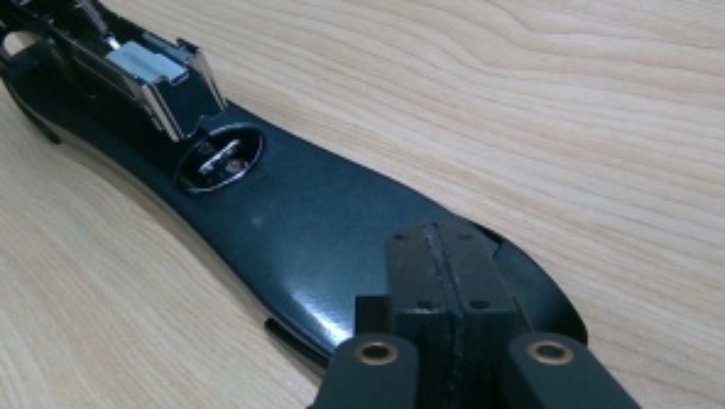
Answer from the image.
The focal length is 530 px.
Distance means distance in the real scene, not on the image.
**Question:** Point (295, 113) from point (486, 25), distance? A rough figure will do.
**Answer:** My estimate is 0.08 meters.

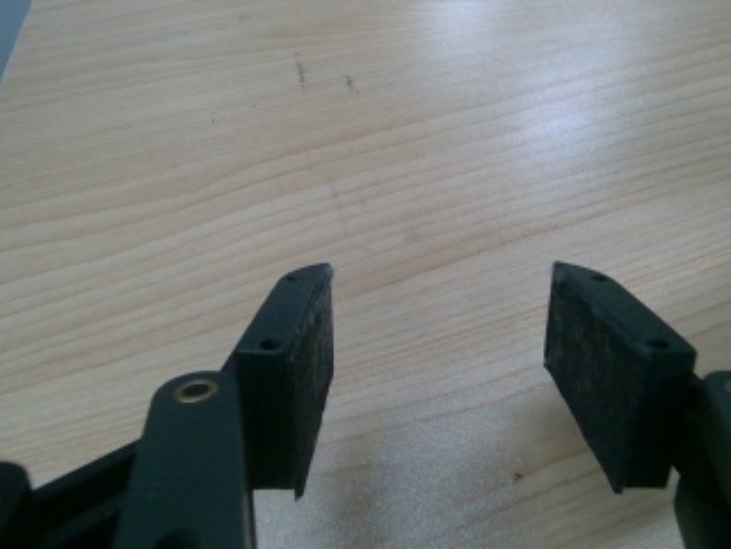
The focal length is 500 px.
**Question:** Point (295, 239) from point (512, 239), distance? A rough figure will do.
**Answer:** My estimate is 0.07 meters.

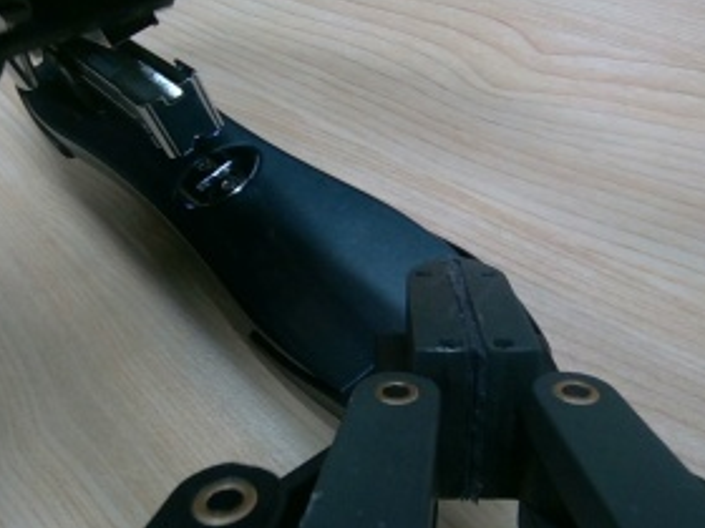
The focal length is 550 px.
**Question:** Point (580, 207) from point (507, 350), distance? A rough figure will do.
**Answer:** My estimate is 0.09 meters.

